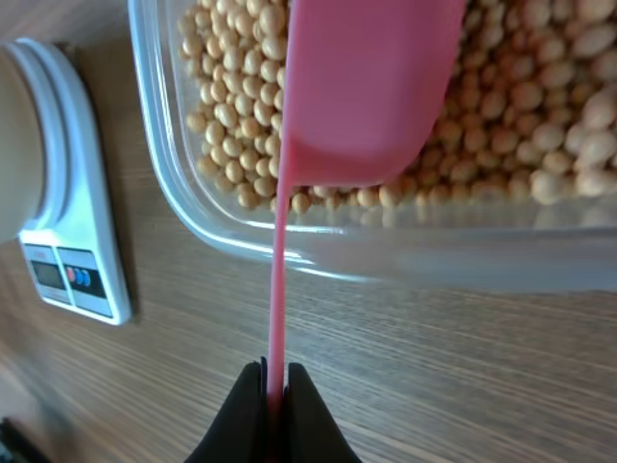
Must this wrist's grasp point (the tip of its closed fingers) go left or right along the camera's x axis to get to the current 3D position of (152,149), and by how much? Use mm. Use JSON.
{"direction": "left", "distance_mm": 44}

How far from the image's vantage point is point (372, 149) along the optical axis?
11.1 cm

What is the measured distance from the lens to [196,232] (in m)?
0.130

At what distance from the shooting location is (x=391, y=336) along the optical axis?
183 mm

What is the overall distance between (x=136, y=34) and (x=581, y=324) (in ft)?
0.562

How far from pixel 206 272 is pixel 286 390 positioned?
17.8 cm

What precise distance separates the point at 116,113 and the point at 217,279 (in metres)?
0.138

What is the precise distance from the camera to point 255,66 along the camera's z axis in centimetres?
12.7

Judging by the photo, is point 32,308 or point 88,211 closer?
point 88,211

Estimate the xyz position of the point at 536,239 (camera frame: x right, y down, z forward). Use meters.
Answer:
(0.044, 0.002, 0.084)

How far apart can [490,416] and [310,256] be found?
0.106m

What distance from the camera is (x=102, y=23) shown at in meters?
0.267

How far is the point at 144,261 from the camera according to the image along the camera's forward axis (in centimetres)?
28.9

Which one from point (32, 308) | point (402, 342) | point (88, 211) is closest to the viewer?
point (402, 342)

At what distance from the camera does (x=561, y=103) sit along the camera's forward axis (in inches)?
3.96

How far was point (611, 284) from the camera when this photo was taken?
0.251 ft

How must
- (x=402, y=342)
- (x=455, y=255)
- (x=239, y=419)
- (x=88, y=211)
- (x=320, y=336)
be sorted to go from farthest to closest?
(x=88, y=211), (x=320, y=336), (x=402, y=342), (x=455, y=255), (x=239, y=419)

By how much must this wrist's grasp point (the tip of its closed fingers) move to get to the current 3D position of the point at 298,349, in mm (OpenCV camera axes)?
(2, 26, 122)

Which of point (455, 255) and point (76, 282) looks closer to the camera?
point (455, 255)

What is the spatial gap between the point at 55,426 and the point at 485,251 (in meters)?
0.574

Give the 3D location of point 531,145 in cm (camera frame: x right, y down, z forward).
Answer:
(5.3, -2.1, 10.4)

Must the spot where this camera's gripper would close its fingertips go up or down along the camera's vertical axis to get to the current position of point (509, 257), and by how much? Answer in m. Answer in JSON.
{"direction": "up", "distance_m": 0.029}

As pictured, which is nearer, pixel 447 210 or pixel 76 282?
pixel 447 210

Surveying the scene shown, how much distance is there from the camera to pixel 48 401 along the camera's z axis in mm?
483

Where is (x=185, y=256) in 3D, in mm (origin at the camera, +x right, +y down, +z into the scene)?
(-78, 16, 260)

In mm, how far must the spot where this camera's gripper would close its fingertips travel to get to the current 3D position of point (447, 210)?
62
